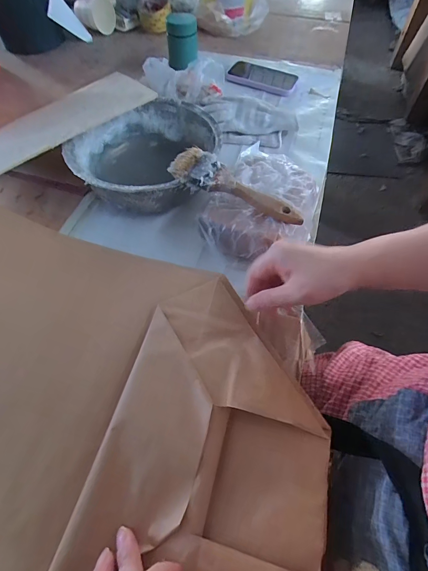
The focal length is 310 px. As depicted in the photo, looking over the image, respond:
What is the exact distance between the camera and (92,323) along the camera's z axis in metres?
0.336

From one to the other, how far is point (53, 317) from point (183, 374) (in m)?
0.174

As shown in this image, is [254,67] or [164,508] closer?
[164,508]

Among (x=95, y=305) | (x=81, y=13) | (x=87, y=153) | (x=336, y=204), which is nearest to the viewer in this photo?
(x=95, y=305)

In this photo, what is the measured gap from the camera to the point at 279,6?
893 millimetres

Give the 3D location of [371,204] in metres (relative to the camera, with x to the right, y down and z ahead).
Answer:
(0.721, -0.372, 1.406)

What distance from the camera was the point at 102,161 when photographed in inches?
18.60

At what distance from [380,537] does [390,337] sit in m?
0.959

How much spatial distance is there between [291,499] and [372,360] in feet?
0.802

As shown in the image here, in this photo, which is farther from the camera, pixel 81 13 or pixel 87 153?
pixel 81 13

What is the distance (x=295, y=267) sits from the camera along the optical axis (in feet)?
0.961

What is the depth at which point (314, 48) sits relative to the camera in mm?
803

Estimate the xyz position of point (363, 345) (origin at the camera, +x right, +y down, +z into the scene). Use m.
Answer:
(0.237, 0.095, 0.489)

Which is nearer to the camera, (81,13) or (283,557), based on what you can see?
(283,557)

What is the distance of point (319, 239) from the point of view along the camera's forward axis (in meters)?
1.334

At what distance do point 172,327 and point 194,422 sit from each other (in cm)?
9.2

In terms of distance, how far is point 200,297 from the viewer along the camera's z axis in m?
0.331

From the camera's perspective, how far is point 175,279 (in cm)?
34.7

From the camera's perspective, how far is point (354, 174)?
1.533 meters

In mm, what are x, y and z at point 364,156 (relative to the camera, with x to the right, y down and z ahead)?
(789, -676, 1608)

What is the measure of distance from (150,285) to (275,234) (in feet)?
0.517

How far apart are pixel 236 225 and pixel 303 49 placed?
0.708m

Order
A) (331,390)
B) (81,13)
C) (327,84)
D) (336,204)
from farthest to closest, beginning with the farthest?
1. (336,204)
2. (81,13)
3. (327,84)
4. (331,390)
